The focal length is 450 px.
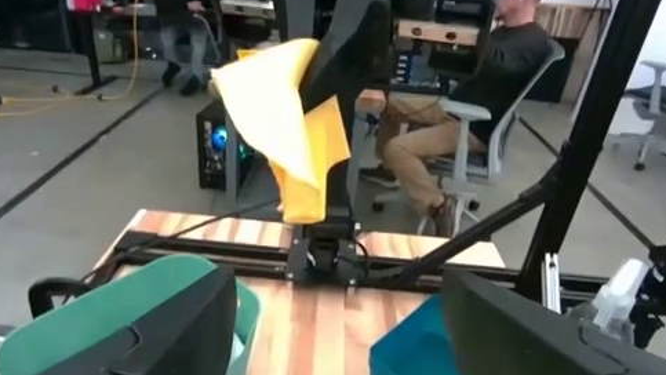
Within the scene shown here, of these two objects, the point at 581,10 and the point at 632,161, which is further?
the point at 581,10

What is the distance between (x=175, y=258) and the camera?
0.62 metres

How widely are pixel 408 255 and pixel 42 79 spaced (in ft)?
16.60

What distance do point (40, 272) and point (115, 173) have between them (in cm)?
105.5

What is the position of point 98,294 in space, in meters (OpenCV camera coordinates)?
(-0.302, 0.137, 0.548)

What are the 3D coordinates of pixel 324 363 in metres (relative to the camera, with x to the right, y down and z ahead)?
(-0.013, 0.255, 0.636)

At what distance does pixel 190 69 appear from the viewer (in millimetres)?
4601

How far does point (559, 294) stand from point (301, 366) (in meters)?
0.43

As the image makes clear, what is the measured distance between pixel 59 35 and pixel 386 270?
17.362 ft

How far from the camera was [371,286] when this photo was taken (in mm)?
795

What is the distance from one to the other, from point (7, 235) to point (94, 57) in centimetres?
271.0

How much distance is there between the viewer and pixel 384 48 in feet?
0.91

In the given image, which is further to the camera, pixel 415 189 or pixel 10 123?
pixel 10 123

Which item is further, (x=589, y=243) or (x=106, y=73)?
(x=106, y=73)

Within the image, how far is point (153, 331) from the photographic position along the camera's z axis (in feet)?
0.22

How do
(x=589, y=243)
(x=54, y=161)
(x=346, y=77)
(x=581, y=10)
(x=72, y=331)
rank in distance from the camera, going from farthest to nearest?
(x=581, y=10)
(x=54, y=161)
(x=589, y=243)
(x=72, y=331)
(x=346, y=77)

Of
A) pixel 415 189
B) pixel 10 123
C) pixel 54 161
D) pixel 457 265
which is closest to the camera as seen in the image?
pixel 457 265

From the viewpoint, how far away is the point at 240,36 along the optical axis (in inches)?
12.81

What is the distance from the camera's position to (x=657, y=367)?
0.206 feet

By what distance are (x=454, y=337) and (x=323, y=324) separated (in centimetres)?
63.6

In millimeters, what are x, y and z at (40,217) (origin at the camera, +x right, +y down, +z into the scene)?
(-1626, 163, 2358)

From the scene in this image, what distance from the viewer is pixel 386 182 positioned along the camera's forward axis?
2.98 meters

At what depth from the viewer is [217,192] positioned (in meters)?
2.76
